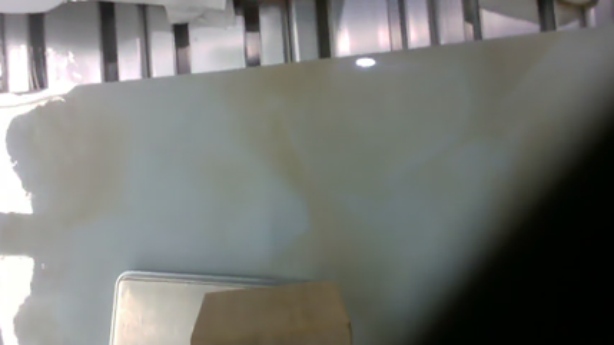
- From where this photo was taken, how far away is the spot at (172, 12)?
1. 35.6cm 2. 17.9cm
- 1. 35.6cm
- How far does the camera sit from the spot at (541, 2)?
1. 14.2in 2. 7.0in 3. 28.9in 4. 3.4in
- 1. 14.2in
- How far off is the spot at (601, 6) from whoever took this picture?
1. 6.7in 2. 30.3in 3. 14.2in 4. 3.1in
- 3. 14.2in
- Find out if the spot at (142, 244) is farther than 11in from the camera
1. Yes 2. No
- 1. Yes
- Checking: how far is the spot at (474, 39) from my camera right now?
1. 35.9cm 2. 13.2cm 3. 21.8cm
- 1. 35.9cm
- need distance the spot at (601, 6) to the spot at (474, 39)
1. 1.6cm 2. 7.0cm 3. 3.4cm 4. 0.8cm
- 2. 7.0cm
